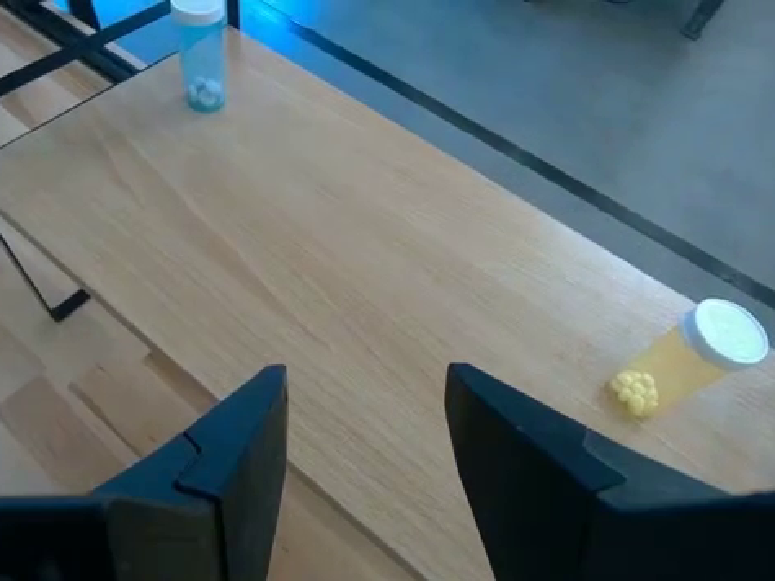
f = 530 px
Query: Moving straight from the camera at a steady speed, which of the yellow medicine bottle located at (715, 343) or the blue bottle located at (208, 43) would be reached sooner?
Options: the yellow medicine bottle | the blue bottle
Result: the yellow medicine bottle
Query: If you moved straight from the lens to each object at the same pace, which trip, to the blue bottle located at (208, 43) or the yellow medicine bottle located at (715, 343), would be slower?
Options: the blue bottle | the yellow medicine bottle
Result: the blue bottle
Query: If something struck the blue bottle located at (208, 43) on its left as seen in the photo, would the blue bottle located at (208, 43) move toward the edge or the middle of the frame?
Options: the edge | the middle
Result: the middle
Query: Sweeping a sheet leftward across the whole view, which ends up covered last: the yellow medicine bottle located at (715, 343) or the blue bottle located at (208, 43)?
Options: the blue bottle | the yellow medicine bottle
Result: the blue bottle
